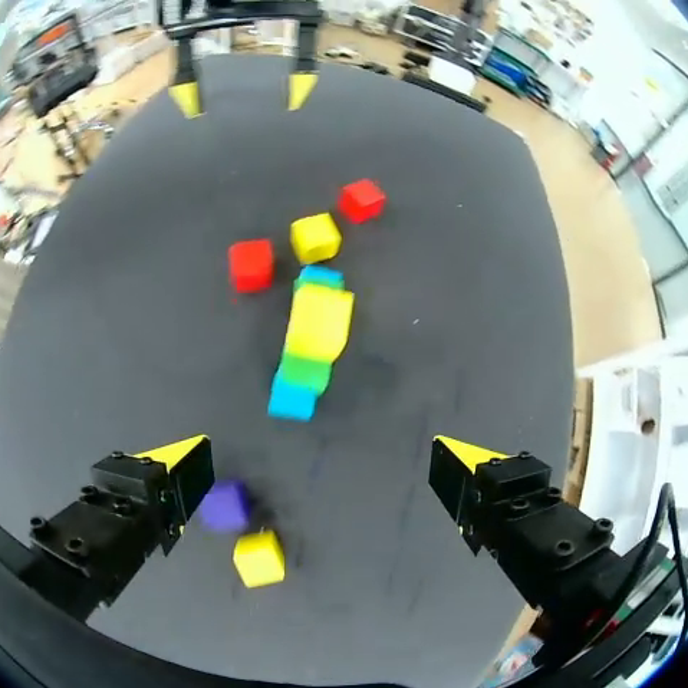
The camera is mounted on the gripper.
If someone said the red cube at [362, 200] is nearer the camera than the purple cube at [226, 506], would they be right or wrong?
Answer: wrong
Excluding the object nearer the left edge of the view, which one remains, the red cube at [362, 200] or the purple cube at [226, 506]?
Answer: the red cube
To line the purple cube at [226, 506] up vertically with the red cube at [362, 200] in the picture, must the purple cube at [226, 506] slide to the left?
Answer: no
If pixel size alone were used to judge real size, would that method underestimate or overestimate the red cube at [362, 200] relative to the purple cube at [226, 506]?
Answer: underestimate
